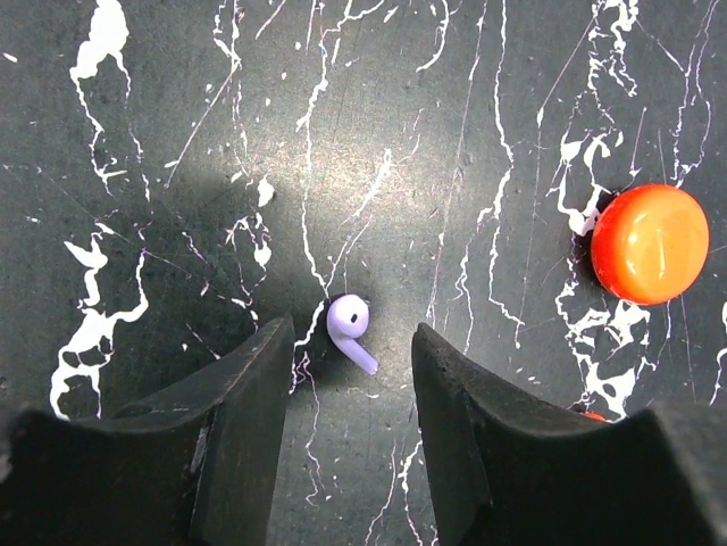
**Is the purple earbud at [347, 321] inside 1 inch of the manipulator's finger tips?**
yes

